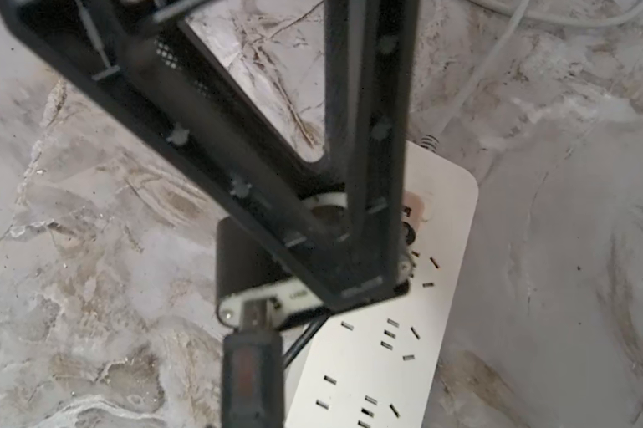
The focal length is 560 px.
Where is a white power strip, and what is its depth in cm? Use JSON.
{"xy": [362, 373], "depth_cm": 31.5}
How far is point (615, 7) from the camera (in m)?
0.476
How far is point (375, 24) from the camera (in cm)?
8.7
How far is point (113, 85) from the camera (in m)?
0.087
